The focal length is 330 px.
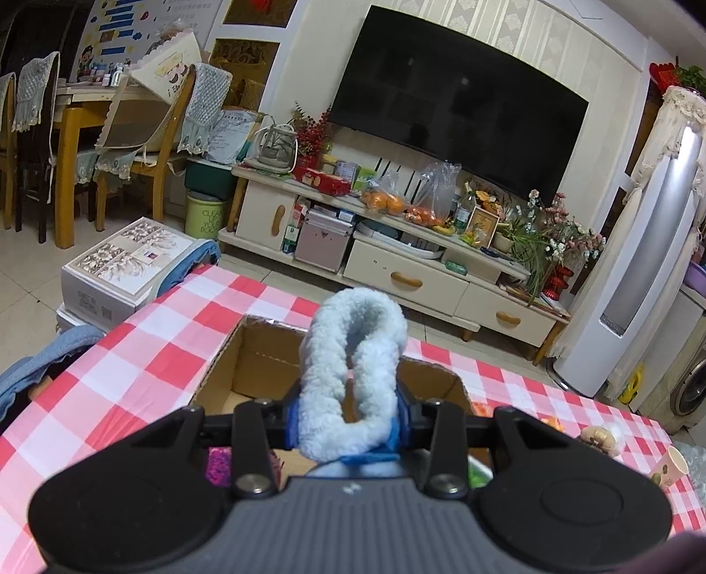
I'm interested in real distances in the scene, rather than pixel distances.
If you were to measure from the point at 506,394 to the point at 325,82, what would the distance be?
146.2cm

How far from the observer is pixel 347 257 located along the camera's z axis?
1363 mm

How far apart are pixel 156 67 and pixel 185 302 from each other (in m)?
1.12

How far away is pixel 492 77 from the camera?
1094 mm

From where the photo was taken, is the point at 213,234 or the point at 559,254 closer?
the point at 559,254

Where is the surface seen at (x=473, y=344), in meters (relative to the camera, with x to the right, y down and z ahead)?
(0.553, 0.155, 1.413)

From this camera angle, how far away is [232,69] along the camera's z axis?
50.41 inches

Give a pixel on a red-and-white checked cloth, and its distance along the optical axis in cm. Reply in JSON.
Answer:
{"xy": [146, 353], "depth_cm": 29.6}

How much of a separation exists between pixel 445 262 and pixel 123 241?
1164 mm

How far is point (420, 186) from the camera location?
51.91 inches

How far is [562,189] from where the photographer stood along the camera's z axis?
1291 millimetres

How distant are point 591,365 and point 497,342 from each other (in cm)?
51.1

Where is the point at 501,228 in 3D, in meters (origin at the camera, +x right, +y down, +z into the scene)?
(0.684, -0.369, 1.366)

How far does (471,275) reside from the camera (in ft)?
4.30

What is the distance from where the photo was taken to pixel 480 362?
503 mm

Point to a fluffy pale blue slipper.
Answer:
(353, 371)

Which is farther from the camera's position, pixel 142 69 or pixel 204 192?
pixel 204 192

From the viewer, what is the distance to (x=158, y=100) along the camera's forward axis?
3.118ft
